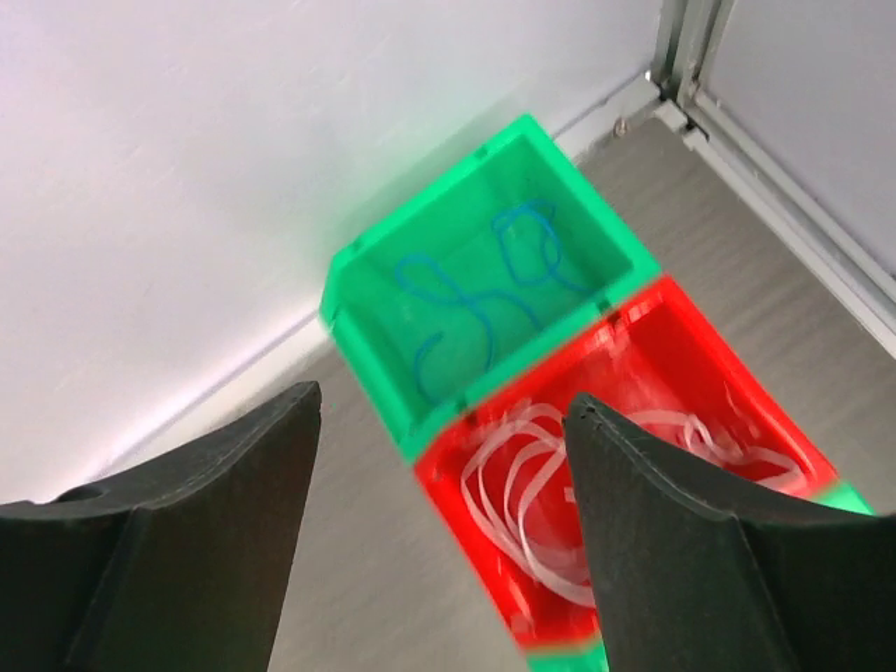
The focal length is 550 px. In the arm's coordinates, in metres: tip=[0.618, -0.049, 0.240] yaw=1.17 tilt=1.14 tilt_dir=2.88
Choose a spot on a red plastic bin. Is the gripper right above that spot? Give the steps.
Red plastic bin: at (654, 356)
Going straight down, the gripper lands at: (535, 441)
Offset right in the image ≈ 0.073 m
Offset up in the image ≈ 0.050 m
Image right, in the arm's axes = (cos(yaw), sin(yaw)) = (cos(1.17), sin(1.17)) = (0.390, 0.921)
Image up, in the arm's axes = (-sin(yaw), cos(yaw)) = (-0.921, 0.390)
Move = offset right × image right + offset up × image up = 0.073 × (0.390, 0.921) + 0.050 × (-0.921, 0.390) = (-0.018, 0.087) m
New position = tip + move = (0.618, -0.049) + (-0.018, 0.087) = (0.600, 0.038) m
Distance to move = √((-0.018)² + 0.087²) = 0.089 m
Lined up (within 0.02 m)? 0.089 ≥ 0.02, so no
